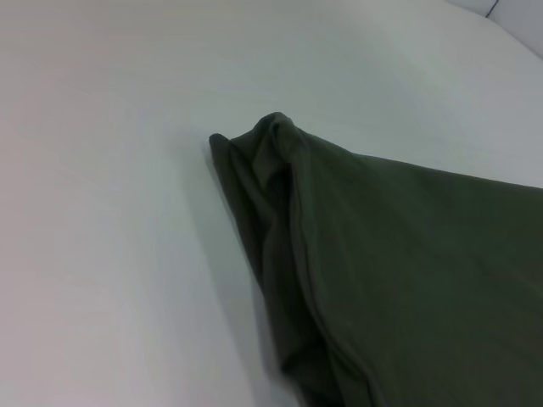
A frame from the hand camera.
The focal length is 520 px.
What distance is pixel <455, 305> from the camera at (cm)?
Around 30.6 centimetres
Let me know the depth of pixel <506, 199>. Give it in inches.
Around 17.9 inches
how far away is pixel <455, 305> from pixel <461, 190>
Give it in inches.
Around 6.0 inches
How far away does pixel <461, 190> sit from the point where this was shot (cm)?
Around 43.1 centimetres
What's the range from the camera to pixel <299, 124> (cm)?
Around 41.3 centimetres
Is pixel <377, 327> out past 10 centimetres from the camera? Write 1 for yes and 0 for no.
1
